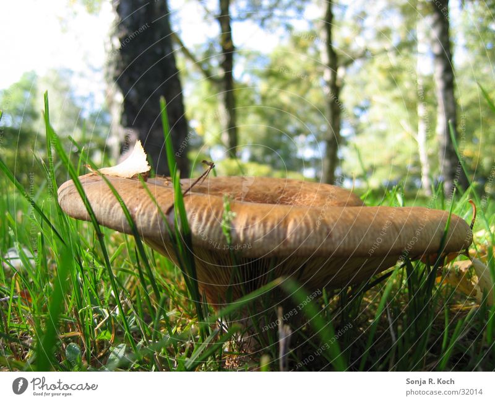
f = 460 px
lens-to-dried leaf on mushroom cap distance ... 15.8 cm.
